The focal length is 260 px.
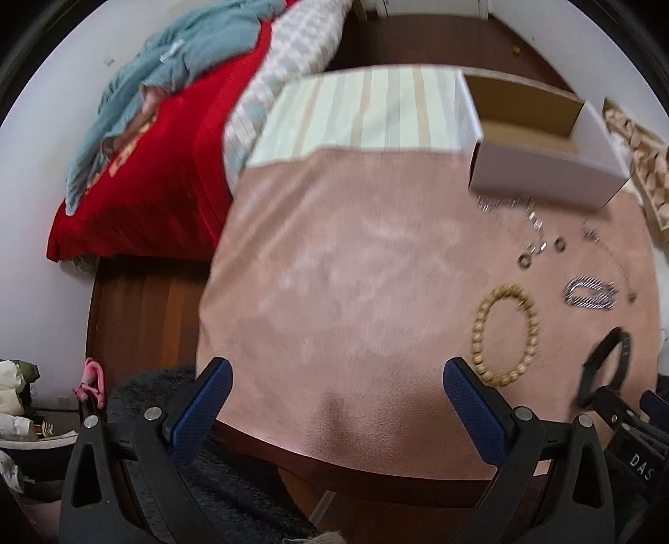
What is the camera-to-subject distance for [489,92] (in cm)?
19.0

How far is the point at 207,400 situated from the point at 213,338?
19.3 cm

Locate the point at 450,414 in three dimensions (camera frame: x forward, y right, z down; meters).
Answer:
(0.177, 0.094, 0.108)

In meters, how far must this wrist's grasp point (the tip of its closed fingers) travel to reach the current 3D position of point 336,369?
0.092

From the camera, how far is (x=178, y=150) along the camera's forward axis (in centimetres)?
30.8

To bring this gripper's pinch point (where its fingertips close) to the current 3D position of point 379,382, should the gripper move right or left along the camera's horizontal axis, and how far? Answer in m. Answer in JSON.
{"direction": "right", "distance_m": 0.037}

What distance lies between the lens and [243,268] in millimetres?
266

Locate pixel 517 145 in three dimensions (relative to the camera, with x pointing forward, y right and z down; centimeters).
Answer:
(14.5, 14.5, -11.1)

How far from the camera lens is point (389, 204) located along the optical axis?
0.784 ft

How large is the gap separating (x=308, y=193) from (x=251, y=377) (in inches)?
7.91

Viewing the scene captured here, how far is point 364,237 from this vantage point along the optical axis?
23.7 centimetres

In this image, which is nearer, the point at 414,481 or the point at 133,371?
the point at 414,481

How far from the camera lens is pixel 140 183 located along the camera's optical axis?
0.361 meters

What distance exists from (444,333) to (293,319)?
0.446ft

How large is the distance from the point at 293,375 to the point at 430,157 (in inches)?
10.32

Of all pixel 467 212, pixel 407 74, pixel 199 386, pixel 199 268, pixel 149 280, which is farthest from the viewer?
pixel 149 280

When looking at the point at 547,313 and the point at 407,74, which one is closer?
the point at 547,313

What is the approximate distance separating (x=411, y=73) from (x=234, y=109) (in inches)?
11.02

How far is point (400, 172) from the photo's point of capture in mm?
244

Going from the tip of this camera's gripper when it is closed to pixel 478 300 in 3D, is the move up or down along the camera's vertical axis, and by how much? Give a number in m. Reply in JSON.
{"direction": "up", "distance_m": 0.020}

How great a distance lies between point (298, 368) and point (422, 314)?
0.120 metres

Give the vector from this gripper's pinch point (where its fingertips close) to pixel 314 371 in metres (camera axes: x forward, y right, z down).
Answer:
(0.088, -0.019, 0.043)

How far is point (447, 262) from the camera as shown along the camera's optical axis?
21.0 cm

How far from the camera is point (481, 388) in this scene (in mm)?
81

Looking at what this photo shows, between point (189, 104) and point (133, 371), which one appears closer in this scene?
point (189, 104)

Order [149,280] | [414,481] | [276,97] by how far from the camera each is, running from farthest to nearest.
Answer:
[149,280] > [276,97] > [414,481]

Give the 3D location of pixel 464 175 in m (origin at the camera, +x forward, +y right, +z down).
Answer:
(0.224, 0.132, -0.112)
